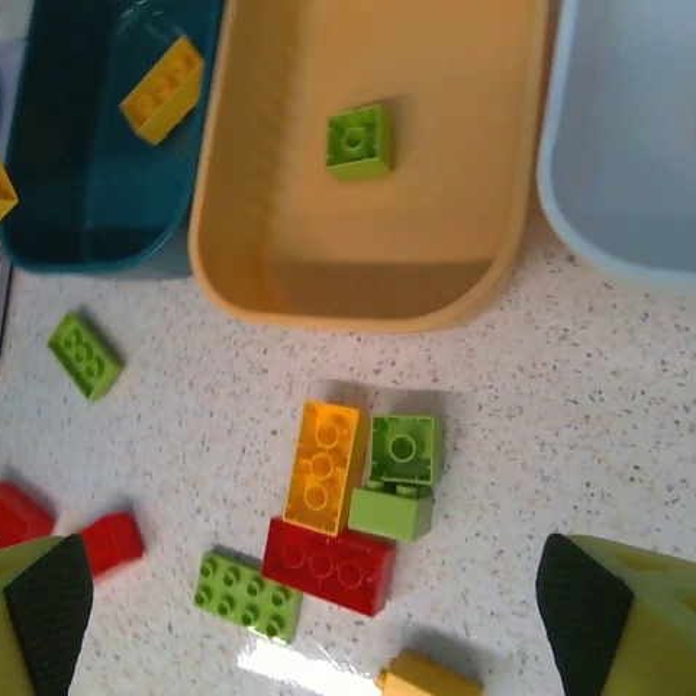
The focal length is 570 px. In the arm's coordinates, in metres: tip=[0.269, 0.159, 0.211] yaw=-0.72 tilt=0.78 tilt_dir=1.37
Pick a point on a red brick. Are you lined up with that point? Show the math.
Red brick: pixel (331, 567)
Spot straight below the gripper: (500, 499)
Offset right in the image ≈ -0.079 m
Offset up in the image ≈ -0.032 m
Image right, in the arm's axes = (cos(yaw), sin(yaw)) = (cos(-0.72), sin(-0.72)) = (0.752, -0.659)
Image up, in the arm's axes = (-sin(yaw), cos(yaw)) = (0.659, 0.752)
Move = offset right × image right + offset up × image up = -0.079 × (0.752, -0.659) + (-0.032) × (0.659, 0.752) = (-0.080, 0.028) m
Goal = tip + move = (0.269, 0.159) + (-0.080, 0.028) = (0.189, 0.187) m
Distance to move = √((-0.080)² + 0.028²) = 0.085 m
Lined up (within 0.02 m)? 0.085 ≥ 0.02, so no
